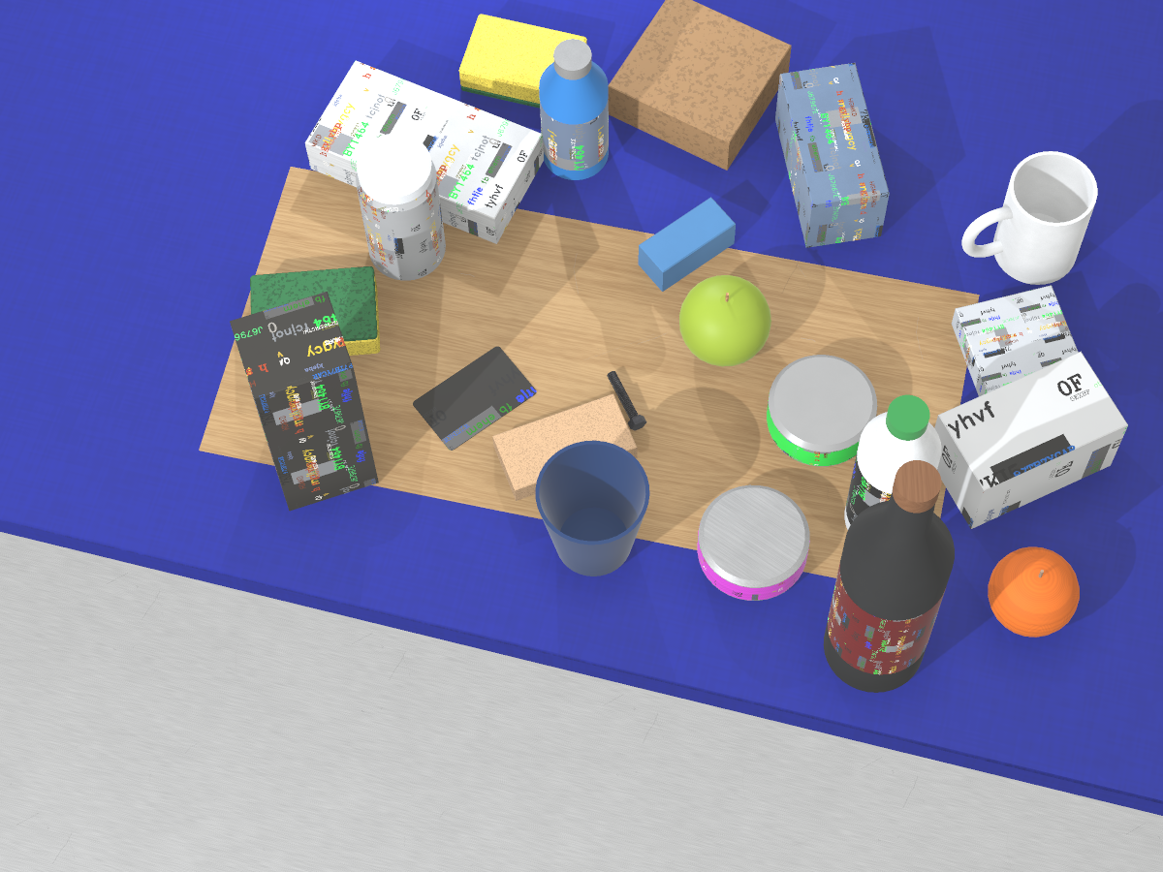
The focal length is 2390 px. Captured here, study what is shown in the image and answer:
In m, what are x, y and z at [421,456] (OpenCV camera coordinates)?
(-0.127, 0.016, 1.887)

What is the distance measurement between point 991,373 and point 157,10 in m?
0.787

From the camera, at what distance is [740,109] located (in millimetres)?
1971

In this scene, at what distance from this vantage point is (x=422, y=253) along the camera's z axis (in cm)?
191.8

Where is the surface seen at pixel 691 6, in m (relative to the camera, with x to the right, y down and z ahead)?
(0.093, -0.363, 2.017)

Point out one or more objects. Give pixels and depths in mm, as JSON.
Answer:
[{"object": "mug", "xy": [1032, 238], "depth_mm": 1887}, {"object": "box", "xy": [306, 399], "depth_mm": 1717}]

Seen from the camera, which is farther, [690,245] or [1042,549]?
[690,245]

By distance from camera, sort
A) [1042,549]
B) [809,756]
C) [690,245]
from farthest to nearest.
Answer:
1. [809,756]
2. [690,245]
3. [1042,549]

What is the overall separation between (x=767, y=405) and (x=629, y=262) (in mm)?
171

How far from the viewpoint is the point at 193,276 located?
1961 mm

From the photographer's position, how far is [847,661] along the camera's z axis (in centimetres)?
176.3

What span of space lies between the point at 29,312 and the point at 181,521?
9.15 inches

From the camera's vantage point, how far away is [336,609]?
1.852 metres

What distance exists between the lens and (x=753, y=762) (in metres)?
2.649

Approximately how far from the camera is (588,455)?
5.908ft

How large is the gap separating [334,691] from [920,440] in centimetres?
114.8

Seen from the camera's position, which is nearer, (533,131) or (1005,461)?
(1005,461)

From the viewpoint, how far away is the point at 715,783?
8.660 ft
